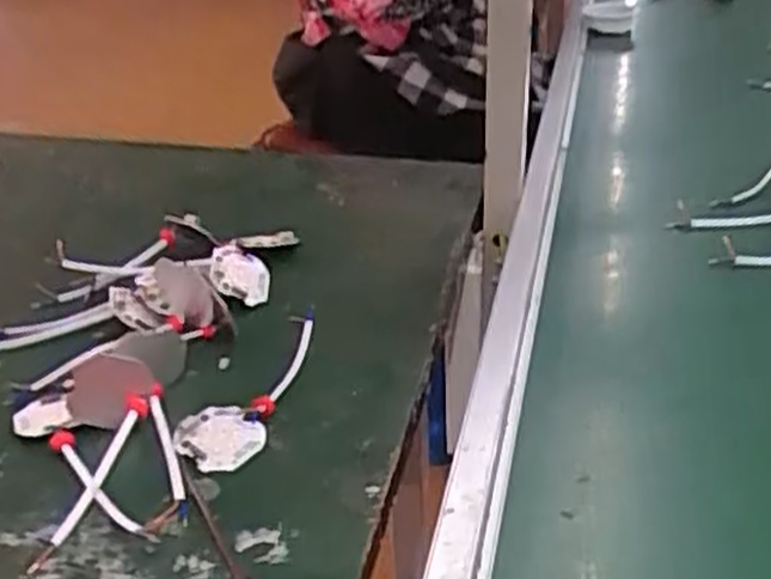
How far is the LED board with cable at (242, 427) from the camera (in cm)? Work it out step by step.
Endpoints: (176, 449), (312, 332)
Real size ≈ 12.0 cm
Size in the image = √((312 - 176)² + (449 - 332)²) = 179 px
Focal length ≈ 920 px
Distance from the camera = focal length · real size / size in the image = 920 · 12.0 / 179 = 61.7 cm
